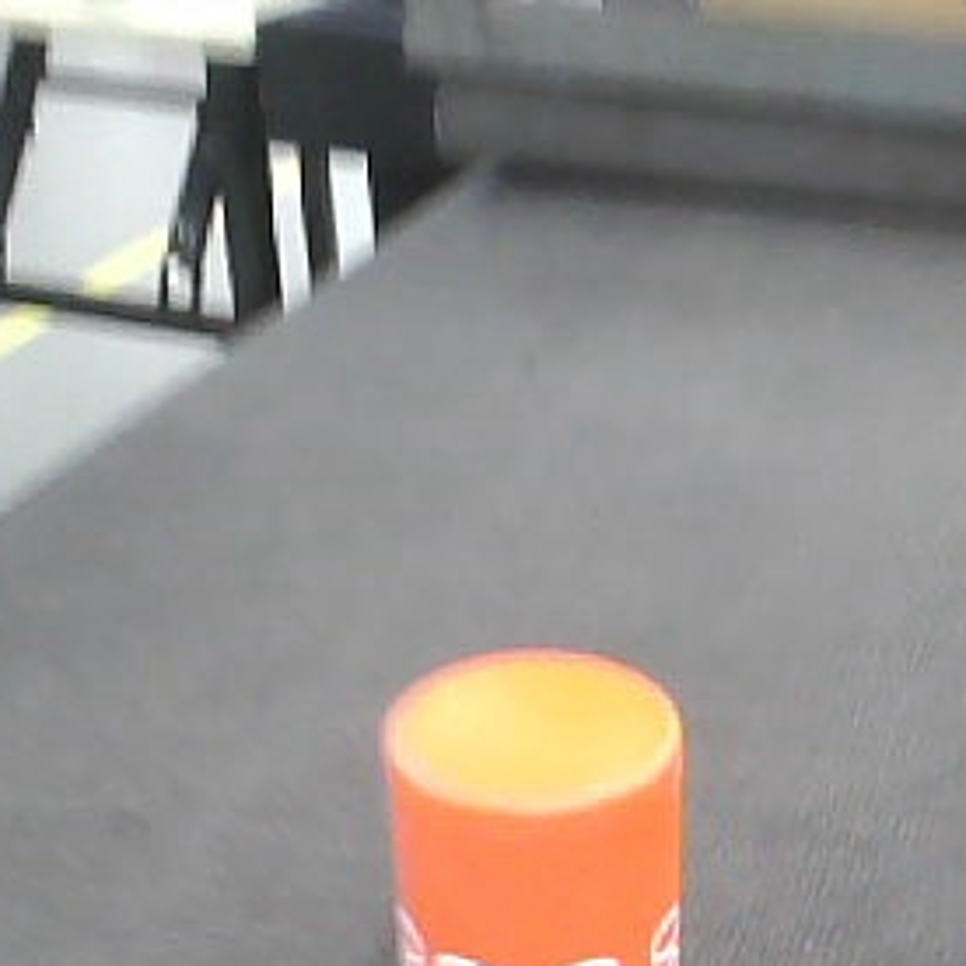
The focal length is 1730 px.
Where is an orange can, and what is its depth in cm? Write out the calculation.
Position in the image: (533, 761)
Endpoints: (397, 924), (677, 924)
Apparent span = 677 - 397 = 280 px
True span ≈ 4.1 cm
Distance = focal length · true span / apparent span = 1730 · 4.1 / 280 = 25.3 cm
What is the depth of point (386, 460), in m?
0.502
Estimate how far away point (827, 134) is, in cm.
74.0
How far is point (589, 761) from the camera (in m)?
0.237
